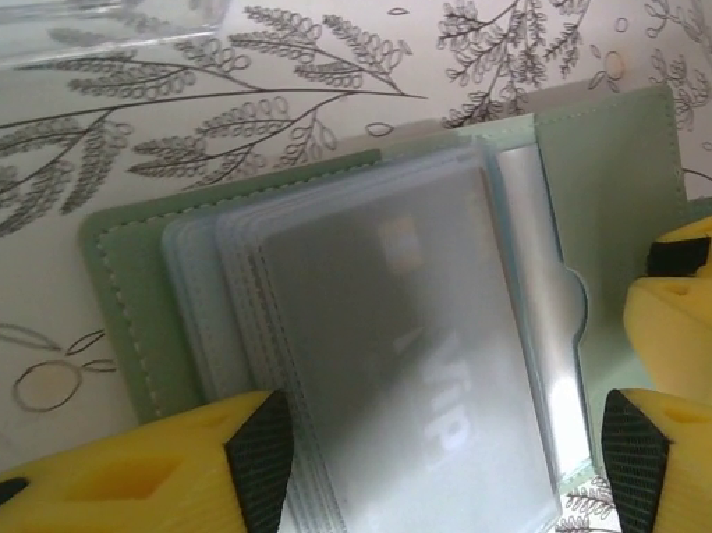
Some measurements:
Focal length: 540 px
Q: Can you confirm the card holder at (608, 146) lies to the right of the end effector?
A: Yes
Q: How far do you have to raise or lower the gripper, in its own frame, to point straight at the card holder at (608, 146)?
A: Up 0.8 in.
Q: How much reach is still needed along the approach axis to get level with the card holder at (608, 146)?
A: Approx. 3.2 in.
